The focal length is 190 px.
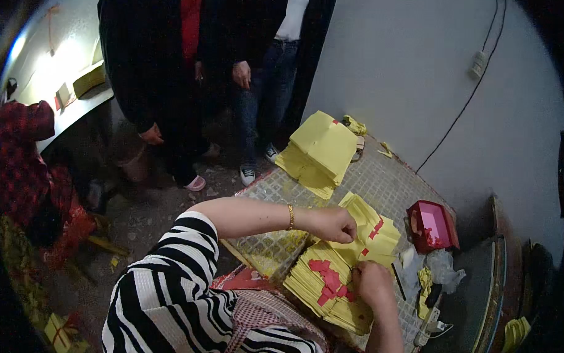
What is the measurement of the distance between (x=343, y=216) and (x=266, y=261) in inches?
9.17

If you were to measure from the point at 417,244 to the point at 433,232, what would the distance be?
0.143 m

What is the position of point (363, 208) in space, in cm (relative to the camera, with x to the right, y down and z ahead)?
(21.4, 8.4, 46.7)

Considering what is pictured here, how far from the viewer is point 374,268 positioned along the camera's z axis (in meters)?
0.288

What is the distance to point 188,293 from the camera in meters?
0.167

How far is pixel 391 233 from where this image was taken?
0.435m

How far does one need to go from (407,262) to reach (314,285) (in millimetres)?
382

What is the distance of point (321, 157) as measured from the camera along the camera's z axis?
0.529 meters

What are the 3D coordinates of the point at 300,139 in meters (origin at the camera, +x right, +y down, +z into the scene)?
(0.055, -0.110, 0.562)

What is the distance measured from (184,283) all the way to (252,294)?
0.787ft

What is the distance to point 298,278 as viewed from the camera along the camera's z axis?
319 mm

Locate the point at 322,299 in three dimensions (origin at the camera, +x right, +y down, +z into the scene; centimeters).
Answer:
(7.7, 23.1, 29.8)

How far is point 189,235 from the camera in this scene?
23.0 centimetres

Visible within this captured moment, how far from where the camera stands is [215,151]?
1227mm

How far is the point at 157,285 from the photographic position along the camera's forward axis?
140mm

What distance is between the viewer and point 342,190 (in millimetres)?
627

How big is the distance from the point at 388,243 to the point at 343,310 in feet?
0.697
